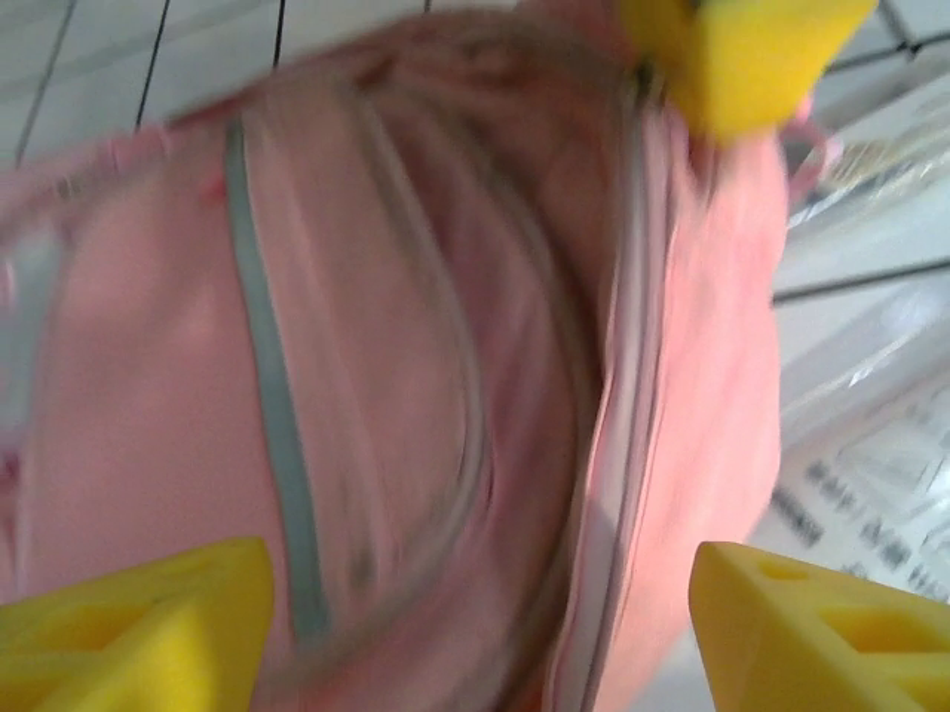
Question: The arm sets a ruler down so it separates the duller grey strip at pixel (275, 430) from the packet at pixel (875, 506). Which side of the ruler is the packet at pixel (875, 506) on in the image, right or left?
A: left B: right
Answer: B

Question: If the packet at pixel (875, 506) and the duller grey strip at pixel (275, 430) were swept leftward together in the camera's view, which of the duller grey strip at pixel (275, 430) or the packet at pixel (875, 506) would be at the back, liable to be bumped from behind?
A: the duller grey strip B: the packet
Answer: B

